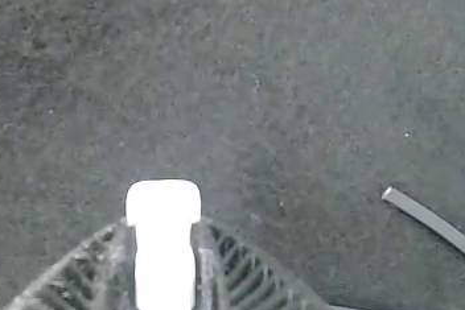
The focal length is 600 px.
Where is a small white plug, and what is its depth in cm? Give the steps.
Location: (164, 209)
Endpoints: (135, 281), (194, 281)
Size in the image = 194 - 135 = 59 px
Physical size ≈ 1.2 cm
Distance from the camera = focal length * physical size / size in the image = 600 * 1.2 / 59 = 12.2 cm
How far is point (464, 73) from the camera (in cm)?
19.0
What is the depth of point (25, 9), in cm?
17.2
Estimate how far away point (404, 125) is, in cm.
18.8
